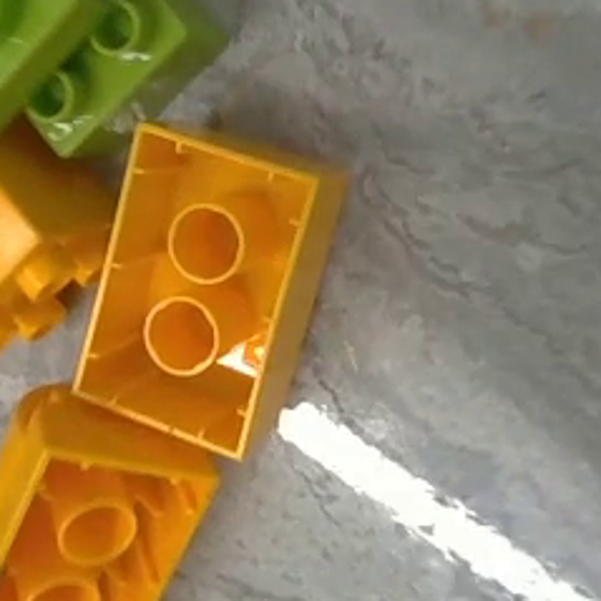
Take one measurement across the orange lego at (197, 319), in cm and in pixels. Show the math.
Physical span ≈ 4.9 cm
Edge pixels: (167, 431), (245, 142)
Span in the image = √((245 - 167)² + (431 - 142)²) = 299 px
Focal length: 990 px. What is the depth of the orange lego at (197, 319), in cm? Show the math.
Distance = focal length · physical span / span in the image = 990 · 4.9 / 299 = 16.2 cm
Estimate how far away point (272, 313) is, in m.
0.163
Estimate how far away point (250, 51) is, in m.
0.176
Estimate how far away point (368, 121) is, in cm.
17.2
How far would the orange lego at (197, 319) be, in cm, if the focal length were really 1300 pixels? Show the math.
Distance = focal length · physical span / span in the image = 1300 · 4.9 / 299 = 21.3 cm
